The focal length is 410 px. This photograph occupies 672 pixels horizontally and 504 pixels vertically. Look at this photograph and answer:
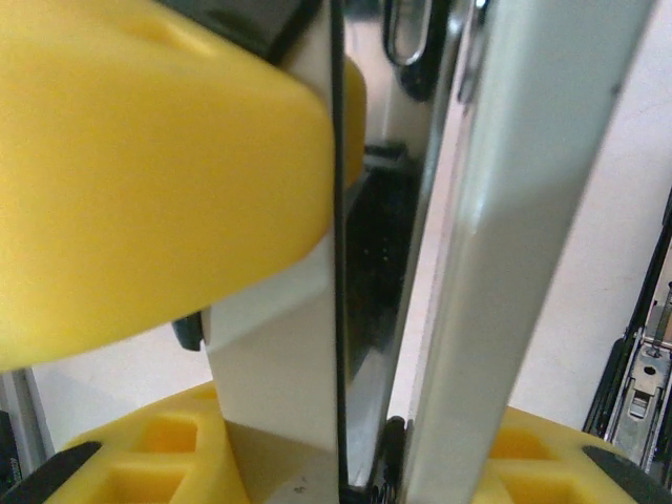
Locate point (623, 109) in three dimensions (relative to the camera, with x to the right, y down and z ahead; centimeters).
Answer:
(20.6, -10.1, 29.1)

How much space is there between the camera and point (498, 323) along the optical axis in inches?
1.82

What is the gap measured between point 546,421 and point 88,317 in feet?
0.238

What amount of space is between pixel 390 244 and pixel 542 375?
196 mm

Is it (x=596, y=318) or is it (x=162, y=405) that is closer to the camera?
(x=162, y=405)

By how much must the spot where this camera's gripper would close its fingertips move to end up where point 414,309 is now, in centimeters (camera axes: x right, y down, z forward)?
(5.1, 0.4, 17.5)

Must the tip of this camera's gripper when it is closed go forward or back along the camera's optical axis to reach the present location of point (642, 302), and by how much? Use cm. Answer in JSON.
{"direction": "forward", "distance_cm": 9.7}

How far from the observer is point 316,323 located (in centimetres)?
5.4

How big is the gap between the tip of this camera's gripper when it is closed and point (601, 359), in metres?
0.175

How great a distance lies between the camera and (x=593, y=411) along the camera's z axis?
0.191 metres

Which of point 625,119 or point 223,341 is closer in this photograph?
point 223,341

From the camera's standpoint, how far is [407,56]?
48 mm

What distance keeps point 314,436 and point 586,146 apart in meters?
0.052

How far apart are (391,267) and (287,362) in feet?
0.066

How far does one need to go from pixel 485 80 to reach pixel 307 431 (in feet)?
0.172

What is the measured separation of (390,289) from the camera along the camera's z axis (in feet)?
0.205

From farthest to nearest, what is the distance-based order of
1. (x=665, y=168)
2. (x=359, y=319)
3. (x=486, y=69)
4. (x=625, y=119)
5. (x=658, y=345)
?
(x=625, y=119), (x=665, y=168), (x=658, y=345), (x=359, y=319), (x=486, y=69)

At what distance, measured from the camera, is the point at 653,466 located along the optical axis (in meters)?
0.159

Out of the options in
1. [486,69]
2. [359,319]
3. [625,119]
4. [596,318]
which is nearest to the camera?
[486,69]

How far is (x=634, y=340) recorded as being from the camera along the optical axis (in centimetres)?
18.1

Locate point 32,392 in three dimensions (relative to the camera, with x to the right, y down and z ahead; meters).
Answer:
(-0.303, 0.140, 0.409)

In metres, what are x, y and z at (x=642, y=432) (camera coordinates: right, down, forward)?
(0.120, 0.070, 0.160)

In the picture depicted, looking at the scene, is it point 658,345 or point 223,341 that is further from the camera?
point 658,345

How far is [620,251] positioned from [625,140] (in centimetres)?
9.2

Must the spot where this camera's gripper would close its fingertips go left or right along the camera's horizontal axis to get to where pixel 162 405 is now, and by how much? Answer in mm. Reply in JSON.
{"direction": "left", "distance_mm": 33}

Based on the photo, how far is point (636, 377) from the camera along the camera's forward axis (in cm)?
17.1

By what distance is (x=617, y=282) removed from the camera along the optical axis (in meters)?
0.224
